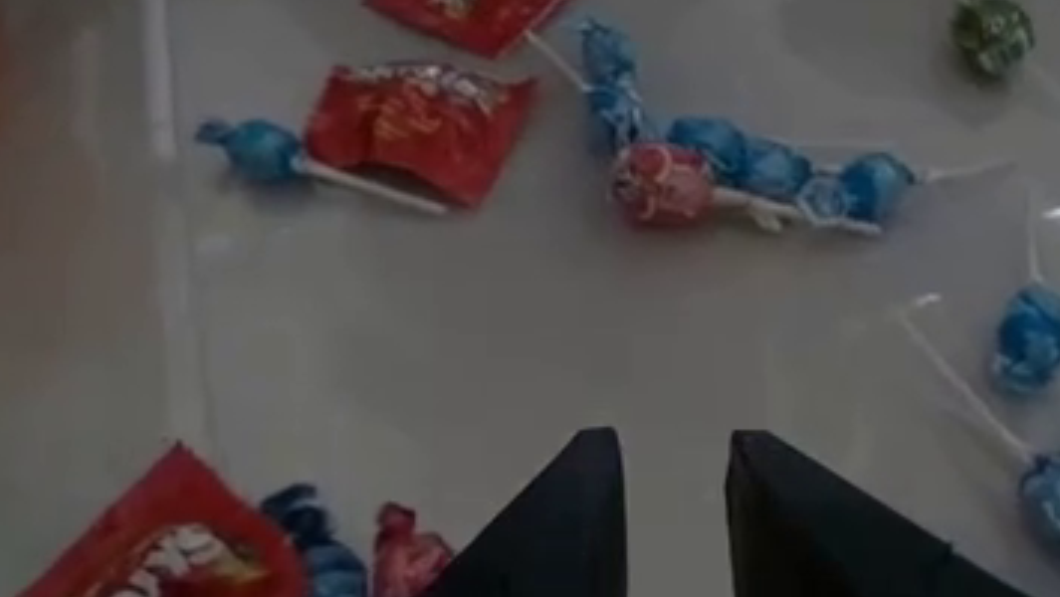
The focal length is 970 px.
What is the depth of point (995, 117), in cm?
35.9
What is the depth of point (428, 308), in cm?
29.3
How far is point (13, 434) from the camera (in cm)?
26.1
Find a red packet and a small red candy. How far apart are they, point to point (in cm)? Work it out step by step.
Red packet: pixel (180, 571), depth ≈ 20.8 cm
Small red candy: pixel (658, 177), depth ≈ 30.3 cm
Gap across the image ≈ 14.6 cm
Depth gap = 30.3 − 20.8 = 9.5 cm
Straight-line distance = √(gap across the image² + depth gap²) = √(14.6² + 9.5²) = 17.4 cm
